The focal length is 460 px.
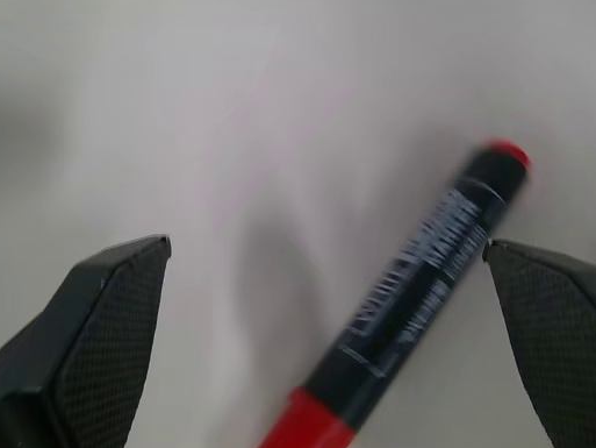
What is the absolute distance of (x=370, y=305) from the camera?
4.88 inches

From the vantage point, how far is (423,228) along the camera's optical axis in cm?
13.2

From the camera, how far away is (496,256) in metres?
0.099

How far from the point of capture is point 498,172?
136 mm

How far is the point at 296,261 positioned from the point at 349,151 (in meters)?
0.041

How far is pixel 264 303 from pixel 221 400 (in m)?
0.029

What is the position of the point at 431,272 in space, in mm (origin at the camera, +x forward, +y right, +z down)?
(126, 36, 13)

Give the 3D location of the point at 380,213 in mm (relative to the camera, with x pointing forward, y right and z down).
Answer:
(146, 26, -3)

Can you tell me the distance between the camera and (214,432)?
12.2cm

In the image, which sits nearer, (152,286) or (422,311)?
(152,286)

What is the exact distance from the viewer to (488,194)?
5.25 inches

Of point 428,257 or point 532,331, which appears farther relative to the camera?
point 428,257

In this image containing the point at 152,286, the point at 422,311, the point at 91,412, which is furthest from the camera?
the point at 422,311

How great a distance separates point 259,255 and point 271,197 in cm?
2.0

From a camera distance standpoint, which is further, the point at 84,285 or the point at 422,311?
the point at 422,311

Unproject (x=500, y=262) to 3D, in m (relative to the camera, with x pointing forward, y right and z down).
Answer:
(0.097, 0.042, 0.008)

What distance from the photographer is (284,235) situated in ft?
0.465

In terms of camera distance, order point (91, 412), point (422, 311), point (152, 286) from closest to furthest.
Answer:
point (91, 412)
point (152, 286)
point (422, 311)

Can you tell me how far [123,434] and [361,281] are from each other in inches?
3.26

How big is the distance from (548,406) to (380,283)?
5.5cm

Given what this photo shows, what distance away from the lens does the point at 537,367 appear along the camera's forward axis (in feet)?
0.268

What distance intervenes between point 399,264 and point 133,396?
7.8cm

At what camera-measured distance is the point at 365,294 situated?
137 mm
